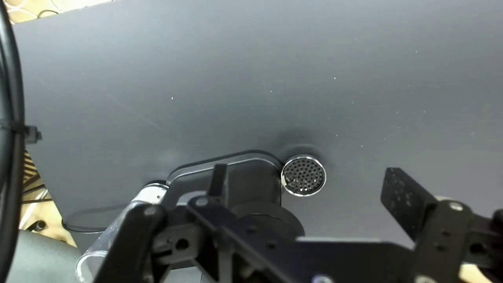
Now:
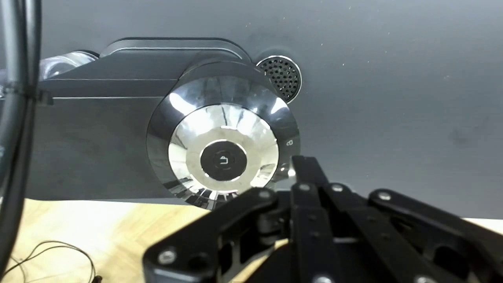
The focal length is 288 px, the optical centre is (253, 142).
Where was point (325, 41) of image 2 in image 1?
[340, 131]
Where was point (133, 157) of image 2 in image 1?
out of view
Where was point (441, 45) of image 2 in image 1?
[456, 108]
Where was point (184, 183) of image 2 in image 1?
out of view
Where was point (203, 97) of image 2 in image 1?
hidden
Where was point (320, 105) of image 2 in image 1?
[352, 181]
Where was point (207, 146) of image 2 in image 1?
out of view
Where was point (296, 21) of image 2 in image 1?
[309, 123]
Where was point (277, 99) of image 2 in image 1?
hidden
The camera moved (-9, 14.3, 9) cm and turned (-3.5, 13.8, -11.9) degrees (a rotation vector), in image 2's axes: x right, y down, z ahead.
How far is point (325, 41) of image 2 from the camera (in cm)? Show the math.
In image 1: (340, 131)
Lens distortion: small
Without the rotation = (340, 131) rotated by (3.5, -13.8, 11.9) degrees = (271, 125)
Disparity in y = 125 - 41 = 84 px
Pixels from centre = 125 - 142 = -17 px
Depth = (focal length * move down - pixels from centre * move ahead) / disparity = (288 * 14.3 - (-17) * 9) / 84 = (4118.4 - (-153)) / 84 = 4271.4 / 84 = 50.8 cm
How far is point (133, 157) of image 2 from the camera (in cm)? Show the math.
In image 1: out of view, so can't triangulate
Estimated depth: about 26.1 cm
